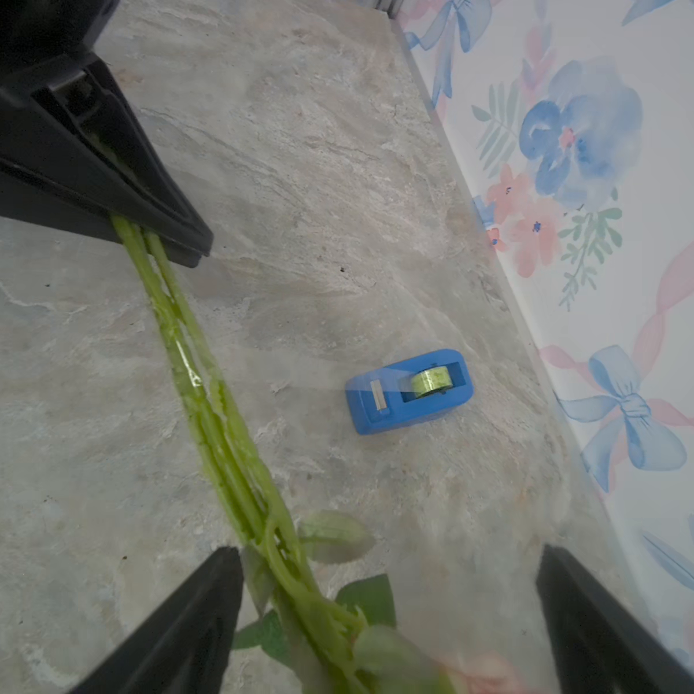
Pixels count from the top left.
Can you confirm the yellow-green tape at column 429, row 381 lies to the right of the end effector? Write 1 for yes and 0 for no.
1

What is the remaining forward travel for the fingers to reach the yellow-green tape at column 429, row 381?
Roughly 0.247 metres

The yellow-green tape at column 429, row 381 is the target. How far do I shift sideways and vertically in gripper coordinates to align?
Right by 0.028 metres, down by 0.100 metres

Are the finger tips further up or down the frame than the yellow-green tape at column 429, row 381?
Down

